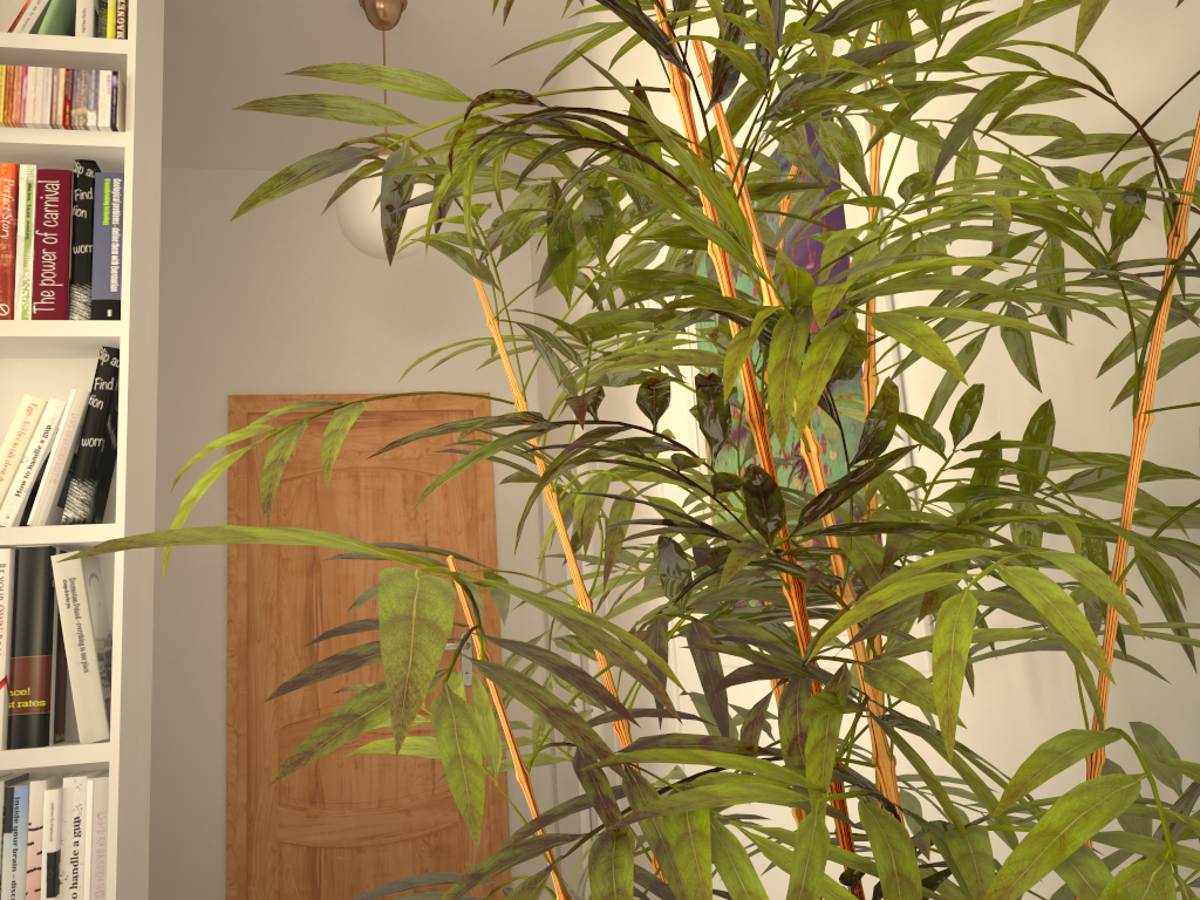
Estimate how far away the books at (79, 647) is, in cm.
181.6
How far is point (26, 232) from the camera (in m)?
1.907
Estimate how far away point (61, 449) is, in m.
1.818
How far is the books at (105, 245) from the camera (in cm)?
194.3
